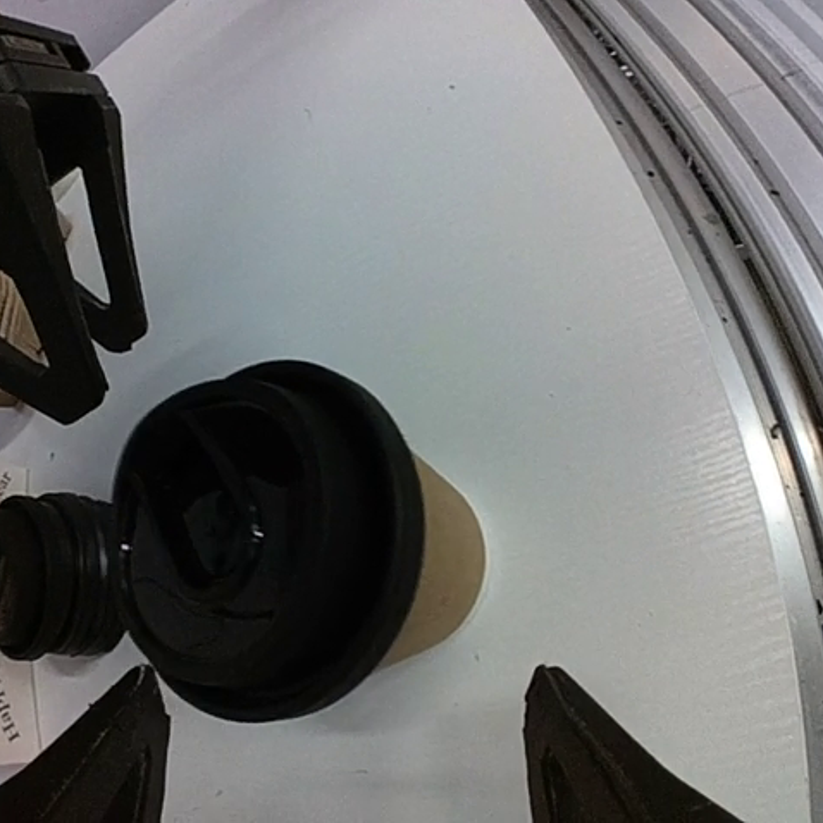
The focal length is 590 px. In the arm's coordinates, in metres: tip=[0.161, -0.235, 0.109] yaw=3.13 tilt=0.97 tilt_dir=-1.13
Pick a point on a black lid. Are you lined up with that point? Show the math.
Black lid: pixel (269, 505)
Where the gripper would land if lowered straight down: (523, 661)
Error right in the image ~ -0.019 m
Error up in the image ~ 0.038 m
Image right, in the arm's axes = (cos(yaw), sin(yaw)) = (cos(3.13), sin(3.13)) = (-1.000, 0.012)
Image up, in the arm's axes = (-sin(yaw), cos(yaw)) = (-0.012, -1.000)
Move = error right * image right + error up * image up = -0.019 * (-1.000, 0.012) + 0.038 * (-0.012, -1.000) = (0.019, -0.038) m
Target = tip + move = (0.161, -0.235) + (0.019, -0.038) = (0.180, -0.273) m
Distance to move = sqrt(0.019**2 + (-0.038)**2) = 0.042 m
Lined up (within 0.02 m)? 0.042 >= 0.02, so no
